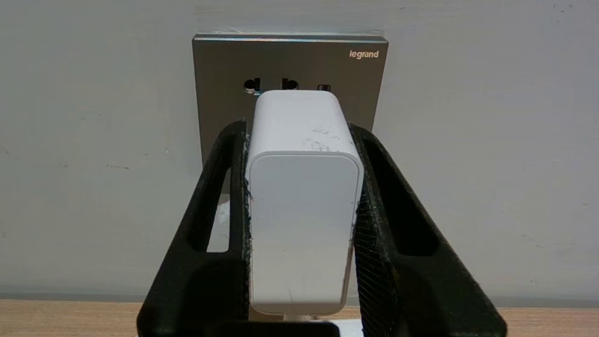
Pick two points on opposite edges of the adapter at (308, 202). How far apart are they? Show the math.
Actual size: about 2.5 cm
Endpoints: (249, 198), (357, 206)
Size in the image = sqrt((357 - 249)^2 + (206 - 198)^2) = 108 px
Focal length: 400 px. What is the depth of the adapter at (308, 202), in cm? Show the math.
Depth = focal length * actual size / size in the image = 400 * 2.5 / 108 = 9.3 cm
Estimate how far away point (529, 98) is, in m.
0.185
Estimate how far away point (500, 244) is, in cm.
23.0
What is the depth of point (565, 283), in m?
0.250
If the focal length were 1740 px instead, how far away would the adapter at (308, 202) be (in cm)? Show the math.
Depth = focal length * actual size / size in the image = 1740 * 2.5 / 108 = 40.3 cm
